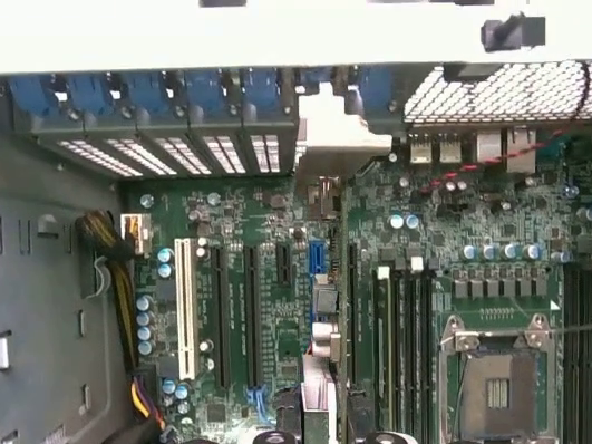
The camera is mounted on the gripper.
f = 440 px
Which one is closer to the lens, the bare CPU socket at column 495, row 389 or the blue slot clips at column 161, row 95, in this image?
Should be the blue slot clips.
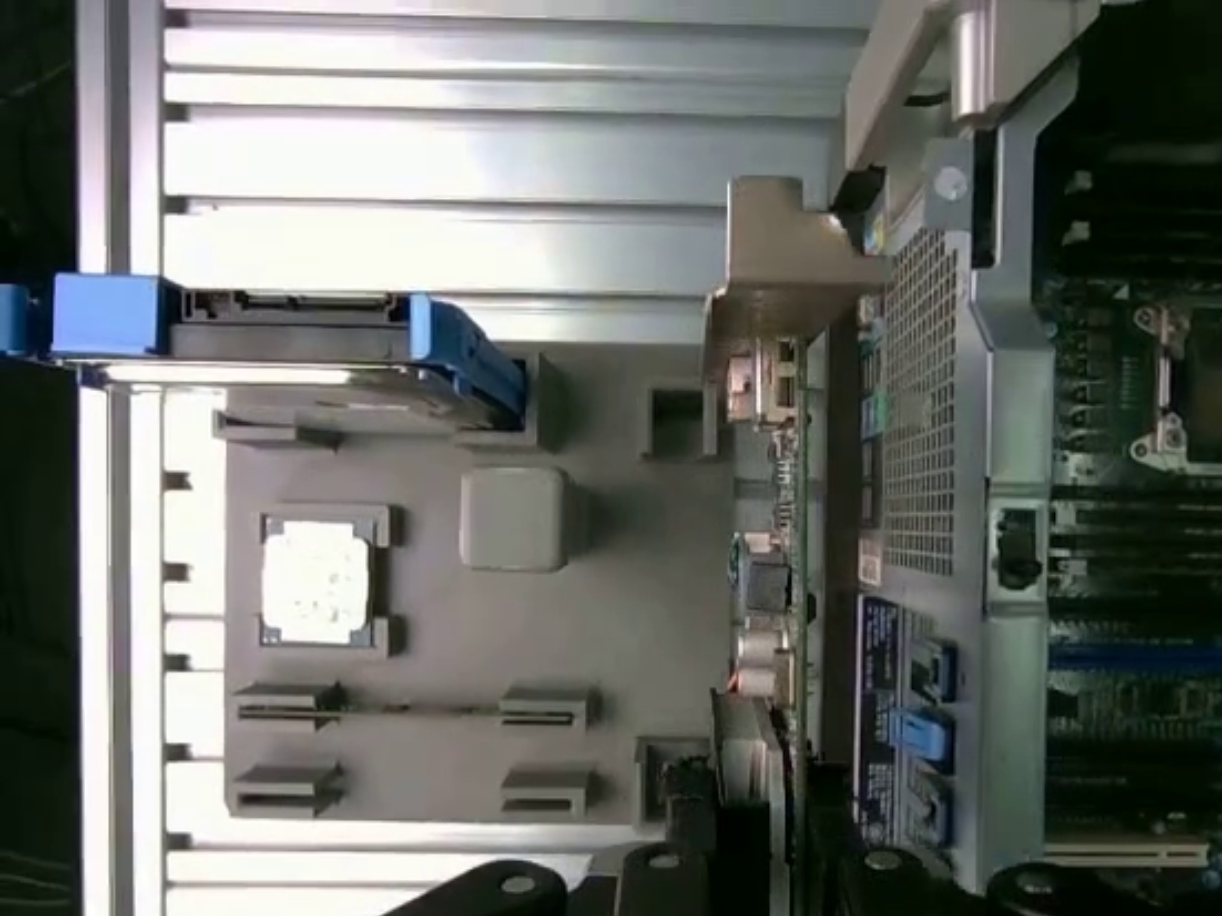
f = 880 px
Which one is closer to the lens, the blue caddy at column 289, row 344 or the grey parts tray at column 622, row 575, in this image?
Should be the blue caddy.
